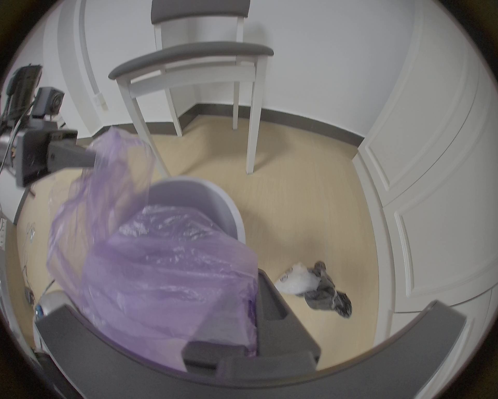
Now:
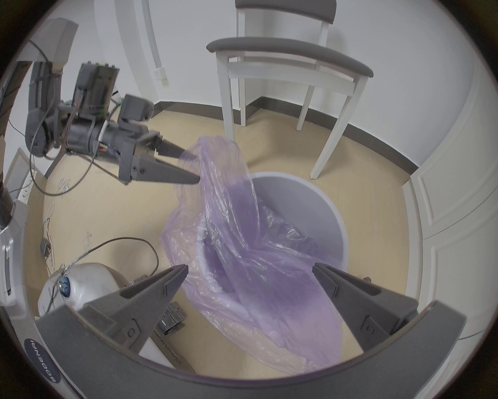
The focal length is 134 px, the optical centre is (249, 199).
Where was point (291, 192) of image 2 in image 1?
[192, 192]
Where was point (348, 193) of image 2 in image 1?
[290, 179]
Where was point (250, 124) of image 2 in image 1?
[187, 133]
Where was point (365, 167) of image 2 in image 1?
[307, 151]
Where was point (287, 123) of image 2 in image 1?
[224, 124]
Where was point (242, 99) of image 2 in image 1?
[172, 110]
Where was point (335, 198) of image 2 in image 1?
[275, 187]
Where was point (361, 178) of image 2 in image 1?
[303, 161]
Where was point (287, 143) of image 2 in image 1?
[223, 144]
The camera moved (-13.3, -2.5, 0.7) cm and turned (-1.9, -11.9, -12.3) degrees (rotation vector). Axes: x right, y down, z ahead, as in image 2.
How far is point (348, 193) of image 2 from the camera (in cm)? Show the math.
Same point in image 1: (290, 179)
Lens distortion: too large to triangulate
Depth by eye ~ 50.2 cm
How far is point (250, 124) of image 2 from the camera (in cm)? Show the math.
Same point in image 1: (187, 133)
Lens distortion: too large to triangulate
Depth by eye ~ 74.2 cm
